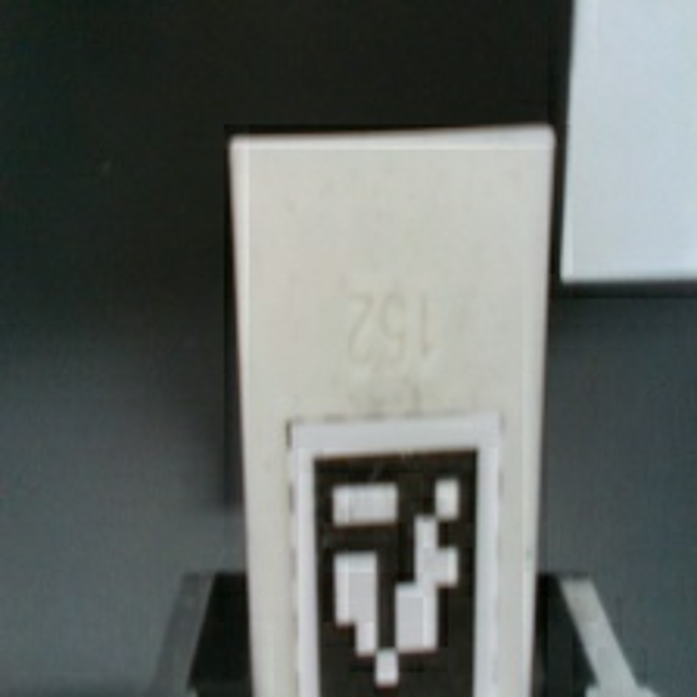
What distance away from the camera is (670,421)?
0.10 m

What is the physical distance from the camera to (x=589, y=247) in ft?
0.31

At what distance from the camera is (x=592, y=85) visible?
0.09 metres

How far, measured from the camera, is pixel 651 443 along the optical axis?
102mm

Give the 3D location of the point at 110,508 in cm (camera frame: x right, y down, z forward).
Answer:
(-4.7, 1.8, 9.6)

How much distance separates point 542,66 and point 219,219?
0.06m

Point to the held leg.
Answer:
(396, 343)

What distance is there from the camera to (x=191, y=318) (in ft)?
0.30

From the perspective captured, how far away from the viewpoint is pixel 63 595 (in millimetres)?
99

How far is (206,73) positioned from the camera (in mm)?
85

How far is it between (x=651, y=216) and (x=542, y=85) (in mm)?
27

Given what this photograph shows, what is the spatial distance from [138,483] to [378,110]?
6.1 centimetres

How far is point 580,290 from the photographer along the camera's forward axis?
0.314 feet

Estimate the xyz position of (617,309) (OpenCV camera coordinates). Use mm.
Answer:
(52, -4, 97)

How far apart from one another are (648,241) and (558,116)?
24 millimetres
